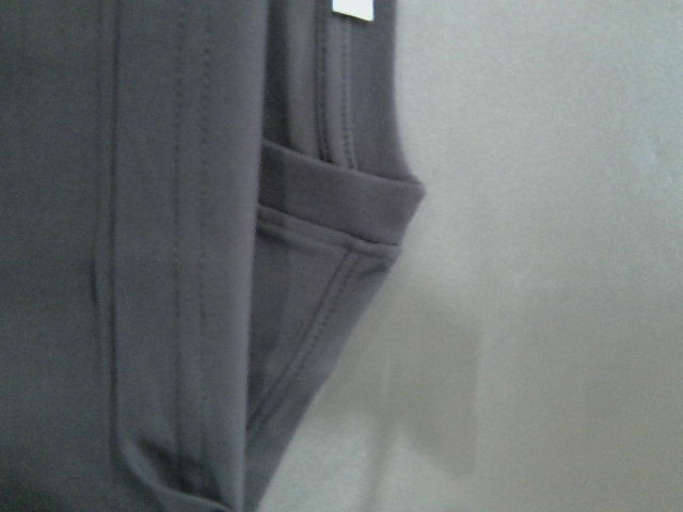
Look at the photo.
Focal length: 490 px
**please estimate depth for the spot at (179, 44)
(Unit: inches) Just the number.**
4.8

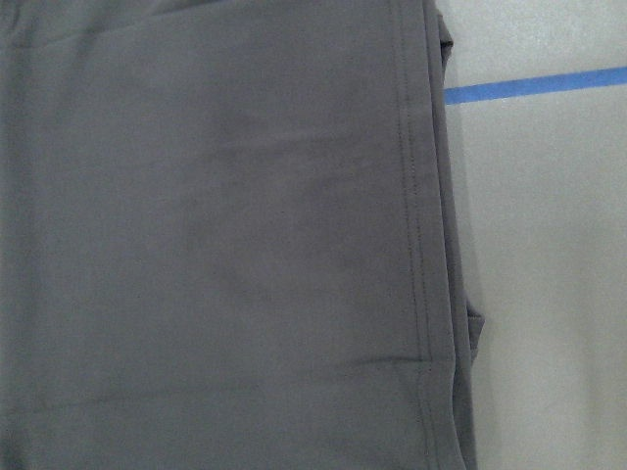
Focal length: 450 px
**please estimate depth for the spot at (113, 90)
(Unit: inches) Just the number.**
13.5

